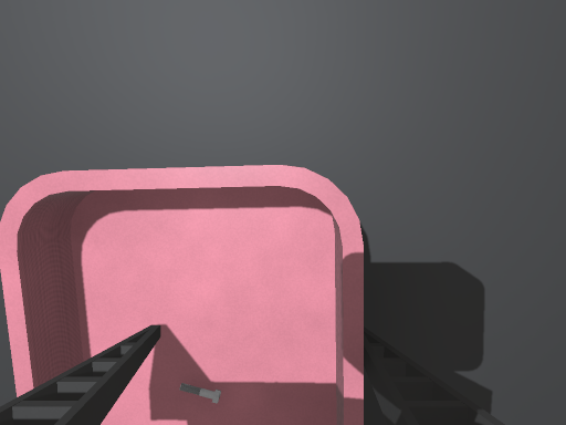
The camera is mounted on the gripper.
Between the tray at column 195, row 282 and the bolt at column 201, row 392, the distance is 4.5 cm.
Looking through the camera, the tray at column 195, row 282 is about 14.6 cm away.
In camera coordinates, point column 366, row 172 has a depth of 13.9 cm.
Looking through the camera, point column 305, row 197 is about 13.9 cm away.
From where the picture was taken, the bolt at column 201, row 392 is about 14.8 cm away.
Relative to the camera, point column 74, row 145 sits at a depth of 14.4 cm.
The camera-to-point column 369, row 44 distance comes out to 13.4 cm.
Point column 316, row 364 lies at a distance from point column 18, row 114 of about 15.6 cm.
